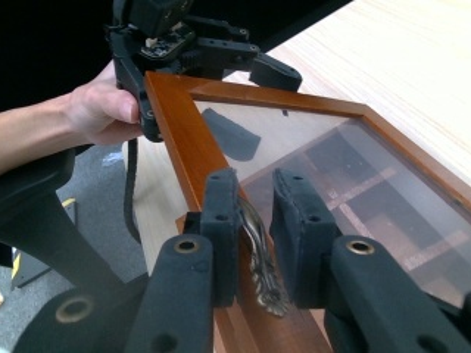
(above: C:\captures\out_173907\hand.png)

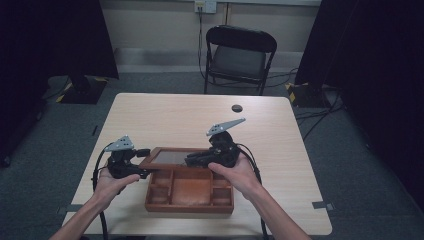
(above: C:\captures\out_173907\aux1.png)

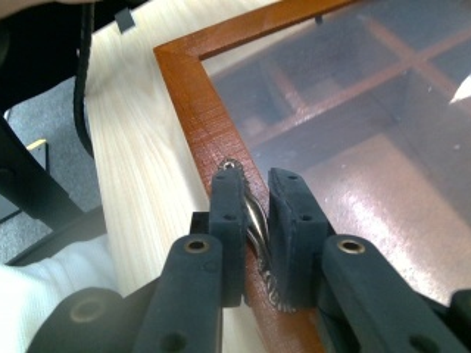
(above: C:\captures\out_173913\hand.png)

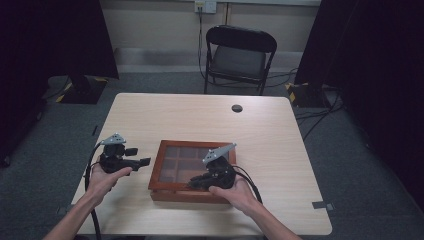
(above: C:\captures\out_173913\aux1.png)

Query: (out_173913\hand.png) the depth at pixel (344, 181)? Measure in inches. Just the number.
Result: 7.7
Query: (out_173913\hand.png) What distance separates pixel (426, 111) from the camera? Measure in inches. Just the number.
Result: 8.2
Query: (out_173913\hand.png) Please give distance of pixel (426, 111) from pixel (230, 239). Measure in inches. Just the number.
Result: 7.5
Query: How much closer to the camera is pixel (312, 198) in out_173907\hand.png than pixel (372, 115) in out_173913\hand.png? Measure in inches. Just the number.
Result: 5.1
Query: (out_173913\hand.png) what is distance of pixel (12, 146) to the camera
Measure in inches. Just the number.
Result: 15.2
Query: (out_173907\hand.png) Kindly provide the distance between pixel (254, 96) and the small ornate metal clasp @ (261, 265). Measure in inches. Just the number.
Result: 6.2
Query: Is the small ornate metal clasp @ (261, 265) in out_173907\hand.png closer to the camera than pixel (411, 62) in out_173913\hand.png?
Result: yes
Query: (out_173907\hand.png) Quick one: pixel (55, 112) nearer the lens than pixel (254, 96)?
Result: no
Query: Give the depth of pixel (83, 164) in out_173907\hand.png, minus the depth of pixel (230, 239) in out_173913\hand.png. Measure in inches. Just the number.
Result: 76.2
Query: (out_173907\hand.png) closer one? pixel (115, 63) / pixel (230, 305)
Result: pixel (230, 305)
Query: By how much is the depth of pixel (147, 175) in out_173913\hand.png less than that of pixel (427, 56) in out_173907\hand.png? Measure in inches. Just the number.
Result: 4.3
